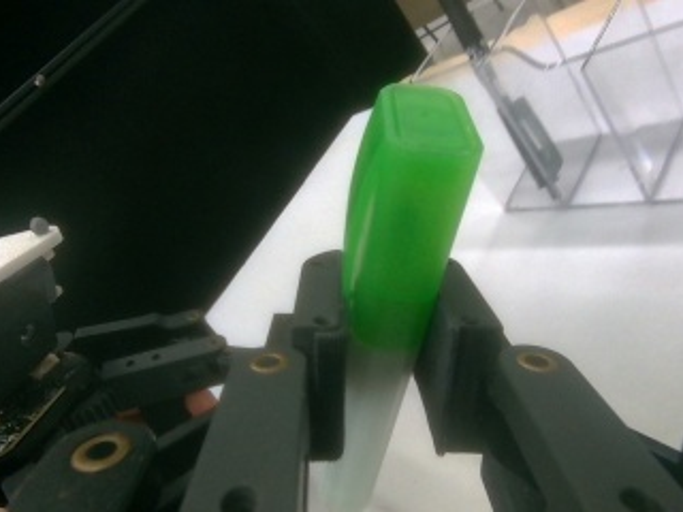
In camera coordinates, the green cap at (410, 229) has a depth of 7.4 centimeters.
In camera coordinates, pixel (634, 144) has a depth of 19.6 centimeters.
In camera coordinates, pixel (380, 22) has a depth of 140.5 centimeters.
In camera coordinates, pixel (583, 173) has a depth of 22.6 centimeters.
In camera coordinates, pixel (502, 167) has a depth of 25.3 centimeters.
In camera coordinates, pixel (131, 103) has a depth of 115.5 centimeters.
